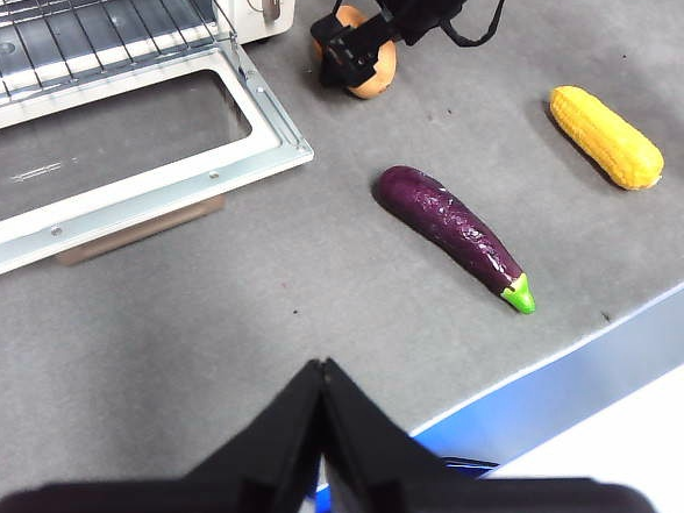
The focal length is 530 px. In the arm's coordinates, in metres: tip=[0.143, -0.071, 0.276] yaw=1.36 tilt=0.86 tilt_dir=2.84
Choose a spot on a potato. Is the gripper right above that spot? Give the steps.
Potato: pixel (379, 82)
Where the gripper would land: (280, 501)
Error right in the image ≈ 0.081 m
Error up in the image ≈ 0.365 m
Image right, in the arm's axes = (cos(yaw), sin(yaw)) = (cos(1.36), sin(1.36)) = (0.209, 0.978)
Image up, in the arm's axes = (-sin(yaw), cos(yaw)) = (-0.978, 0.209)
Move = error right × image right + error up × image up = 0.081 × (0.209, 0.978) + 0.365 × (-0.978, 0.209) = (-0.340, 0.156) m
Goal = tip + move = (0.143, -0.071) + (-0.340, 0.156) = (-0.197, 0.085) m
Length of the move = √((-0.340)² + 0.156²) = 0.374 m
Lined up (within 0.02 m)? 0.374 ≥ 0.02, so no
